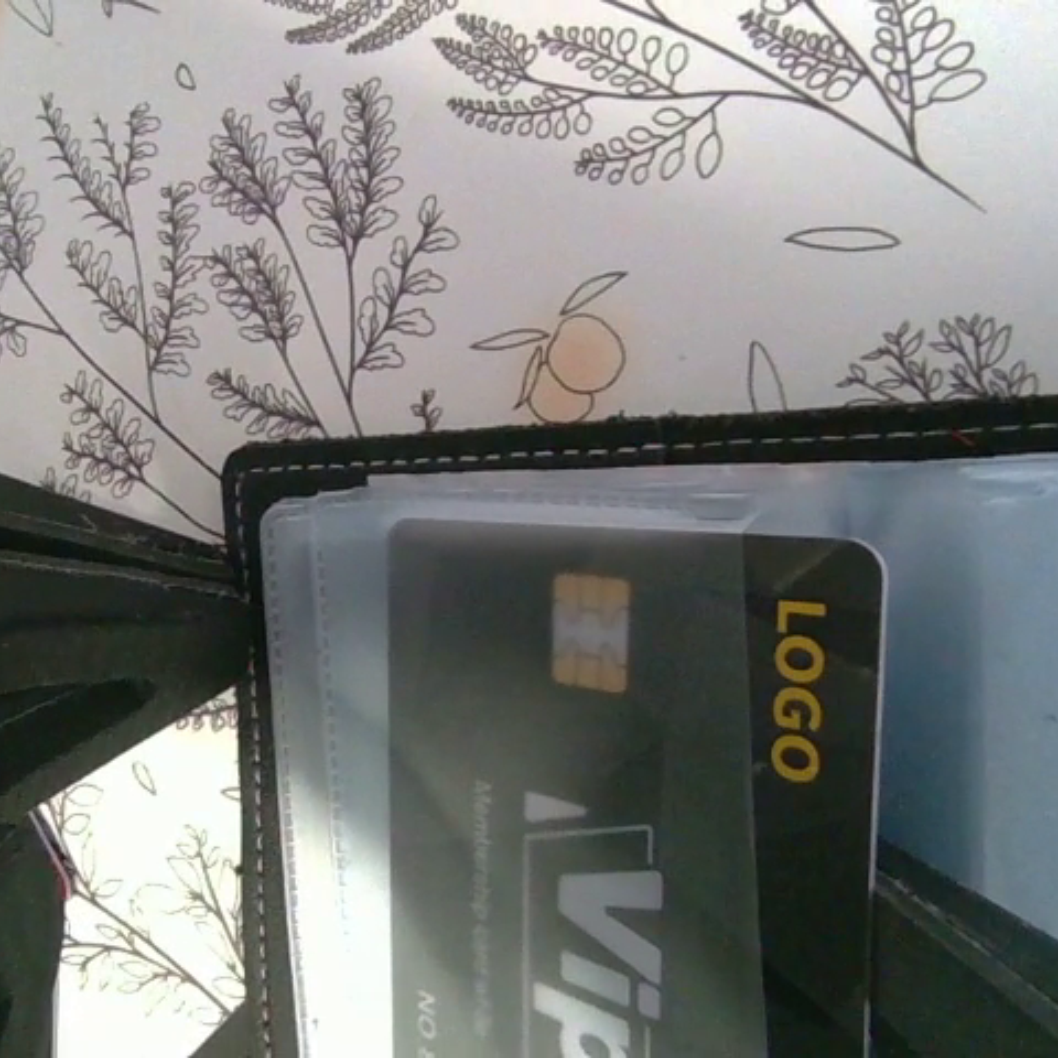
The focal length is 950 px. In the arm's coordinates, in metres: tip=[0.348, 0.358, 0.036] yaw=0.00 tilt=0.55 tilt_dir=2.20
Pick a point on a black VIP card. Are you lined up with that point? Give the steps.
Black VIP card: pixel (635, 787)
Going straight down, the gripper lands at: (457, 846)
Offset right in the picture ≈ 0.021 m
Offset up in the picture ≈ 0.010 m
Picture right, in the arm's axes = (cos(yaw), sin(yaw)) = (cos(0.00), sin(0.00)) = (1.000, 0.000)
Picture up, in the arm's axes = (-sin(yaw), cos(yaw)) = (0.000, 1.000)
Move = offset right × picture right + offset up × picture up = 0.021 × (1.000, 0.000) + 0.010 × (0.000, 1.000) = (0.021, 0.010) m
Target = tip + move = (0.348, 0.358) + (0.021, 0.010) = (0.369, 0.368) m
Distance to move = √(0.021² + 0.010²) = 0.023 m
Lined up (within 0.02 m)? 0.023 ≥ 0.02, so no
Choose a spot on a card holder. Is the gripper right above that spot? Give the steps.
Card holder: pixel (635, 450)
Going straight down, the gripper lands at: (457, 846)
Offset right in the picture ≈ 0.018 m
Offset up in the picture ≈ 0.043 m
Picture right, in the arm's axes = (cos(yaw), sin(yaw)) = (cos(0.00), sin(0.00)) = (1.000, 0.000)
Picture up, in the arm's axes = (-sin(yaw), cos(yaw)) = (0.000, 1.000)
Move = offset right × picture right + offset up × picture up = 0.018 × (1.000, 0.000) + 0.043 × (0.000, 1.000) = (0.018, 0.043) m
Target = tip + move = (0.348, 0.358) + (0.018, 0.043) = (0.366, 0.401) m
Distance to move = √(0.018² + 0.043²) = 0.047 m
Lined up (within 0.02 m)? 0.047 ≥ 0.02, so no
